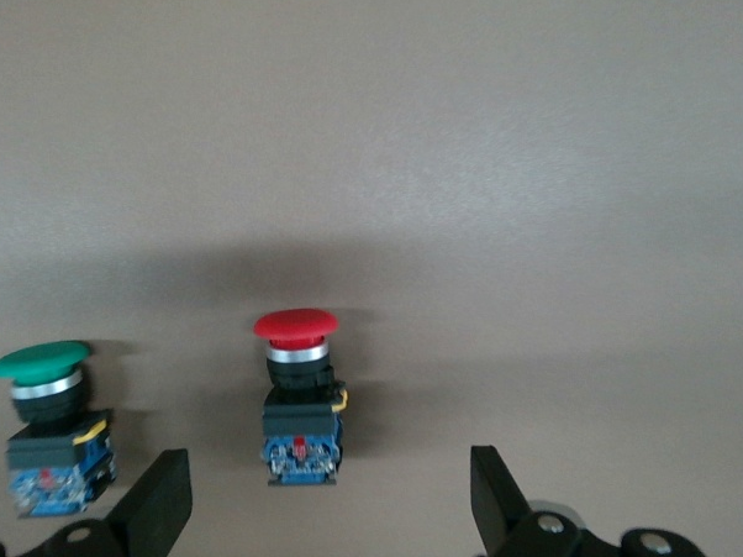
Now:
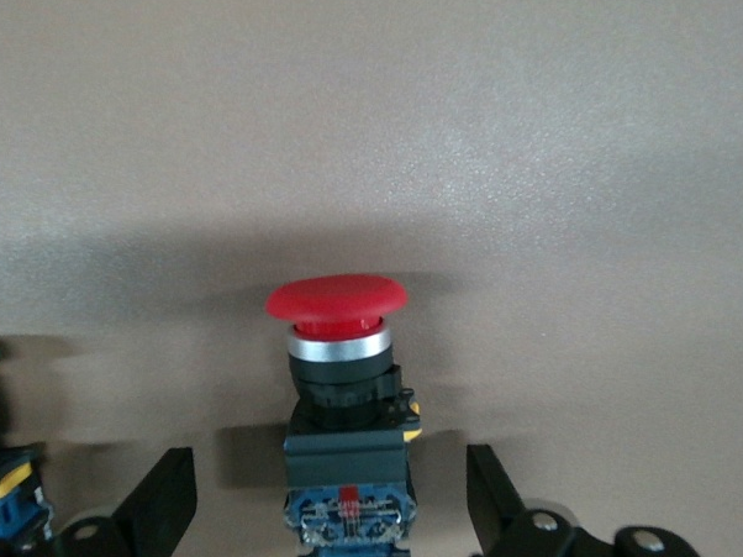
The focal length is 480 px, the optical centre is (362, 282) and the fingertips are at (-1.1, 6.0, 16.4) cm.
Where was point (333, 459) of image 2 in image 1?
[290, 420]
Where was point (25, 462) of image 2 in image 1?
[102, 419]
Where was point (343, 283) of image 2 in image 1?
[300, 314]
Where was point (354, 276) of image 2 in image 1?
[308, 309]
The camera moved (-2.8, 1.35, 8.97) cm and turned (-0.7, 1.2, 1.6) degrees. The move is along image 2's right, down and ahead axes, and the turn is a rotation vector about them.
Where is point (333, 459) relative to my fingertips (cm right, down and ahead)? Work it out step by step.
Match in image 1: (290, 420)
Lens distortion: small
Without the rotation = (290, 420) rotated by (0.7, -1.2, -1.6) degrees = (284, 416)
Shift in x = 284 - 333 = -49 px
Pixels from centre = 284 - 362 = -78 px
Depth = (focal length * move right - pixels from centre * move ahead) / shift = (480 * (-2.8) - (-78) * 8.97) / (-49) = (-1344 - (-699.66)) / (-49) = -644.34 / (-49) = 13.1 cm
Right of the camera = (x - centre x) * depth / focal length = (333 - 362) * 13.1 / 480 = -0.8 cm
Down from the camera = (y - centre y) * depth / focal length = (459 - 282) * 13.1 / 480 = 4.8 cm
From the fingertips = (right, down, depth) - fingertips = (-0.8, 4.8, 13.1) - (-1.1, 6.0, 16.4) = (0.3, -1.2, -3.3) cm
Would closing now pinch that exact spot? maybe
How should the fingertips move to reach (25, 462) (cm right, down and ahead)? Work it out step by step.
Match in image 1: (102, 419)
Lens distortion: small
Without the rotation = (102, 419) rotated by (0.7, -1.2, -1.6) degrees = (94, 422)
Shift in x = 94 - 25 = 69 px
Pixels from centre = 94 - 362 = -268 px
Depth = (focal length * move right - pixels from centre * move ahead) / shift = (480 * (-2.8) - (-268) * 8.97) / 69 = (-1344 - (-2403.96)) / 69 = 1059.96 / 69 = 15.4 cm
Right of the camera ≈ -11.0 cm
Down from the camera ≈ 5.9 cm
From the fingertips = (right, down, depth) - fingertips = (-11.0, 5.9, 15.4) - (-1.1, 6.0, 16.4) = (-9.9, -0.1, -1.0) cm
Would closing now pinch that exact spot? no
